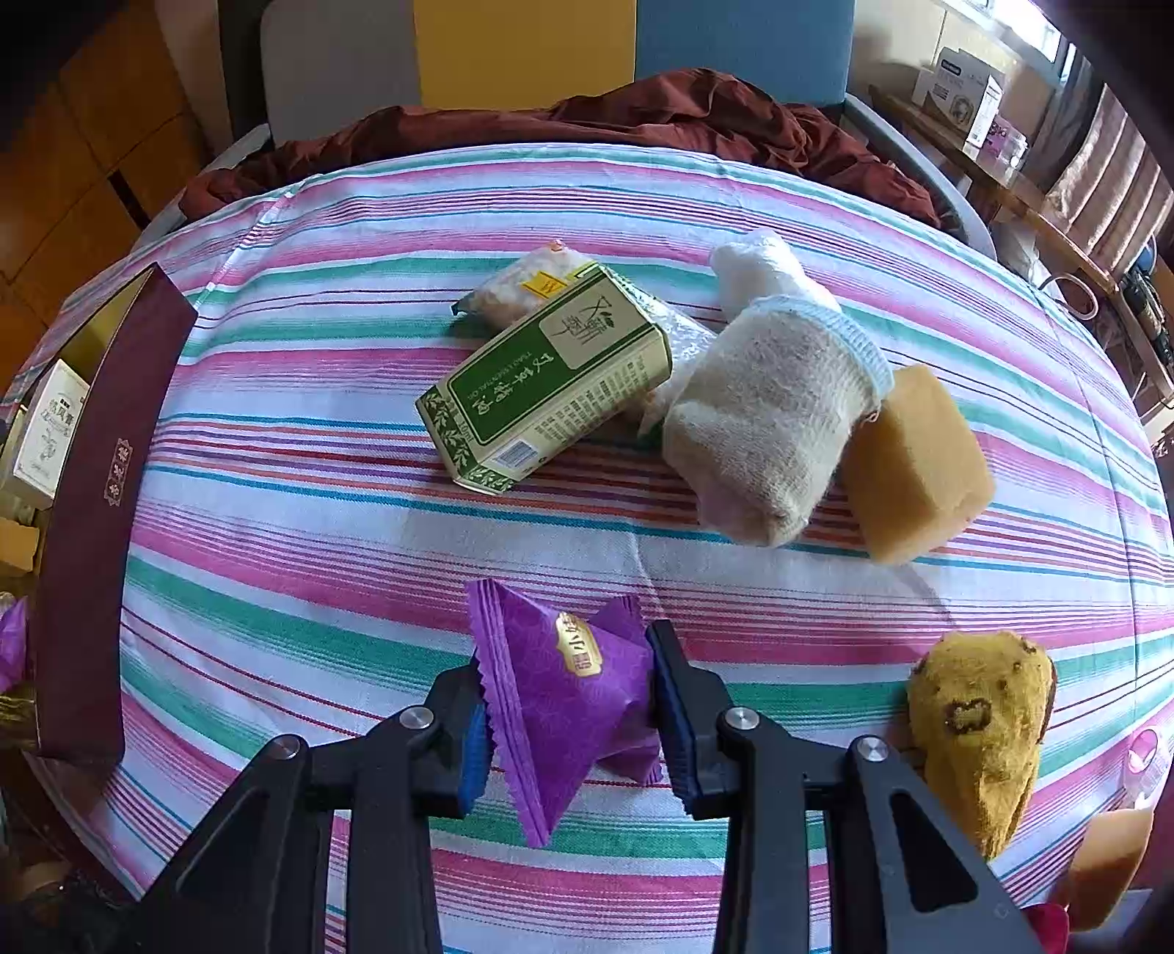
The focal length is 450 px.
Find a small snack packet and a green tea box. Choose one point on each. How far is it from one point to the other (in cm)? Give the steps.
Small snack packet: pixel (521, 282), depth ≈ 16.5 cm
Green tea box: pixel (543, 388), depth ≈ 12.1 cm
Offset in the image plane ≈ 6.0 cm
Depth offset = 16.5 - 12.1 = 4.4 cm
Distance = √(offset in the image plane² + depth offset²) = √(6.0² + 4.4²) = 7.4 cm
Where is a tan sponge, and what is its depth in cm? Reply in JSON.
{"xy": [916, 461], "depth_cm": 11.4}
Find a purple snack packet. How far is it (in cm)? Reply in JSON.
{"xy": [565, 690], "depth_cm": 9.0}
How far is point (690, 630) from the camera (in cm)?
13.4
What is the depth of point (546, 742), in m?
0.086
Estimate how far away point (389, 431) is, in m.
0.161
